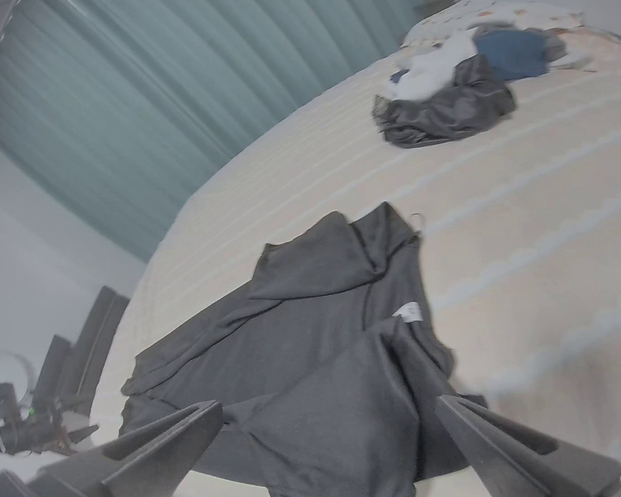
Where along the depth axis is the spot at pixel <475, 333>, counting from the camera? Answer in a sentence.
It's about 5.4in away.
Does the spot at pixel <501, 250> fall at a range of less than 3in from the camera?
nope
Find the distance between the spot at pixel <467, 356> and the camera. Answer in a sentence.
I'd estimate 5.1in.
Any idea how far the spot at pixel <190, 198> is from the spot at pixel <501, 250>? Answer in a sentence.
That's roughly 71.2in.
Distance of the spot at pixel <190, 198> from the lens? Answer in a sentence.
The spot at pixel <190, 198> sits about 63.2in away.
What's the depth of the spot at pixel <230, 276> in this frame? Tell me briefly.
16.2in from the camera.
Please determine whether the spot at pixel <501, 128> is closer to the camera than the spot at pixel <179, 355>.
yep
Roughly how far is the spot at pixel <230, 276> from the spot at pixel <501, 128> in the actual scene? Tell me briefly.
Somewhere around 19.0in.
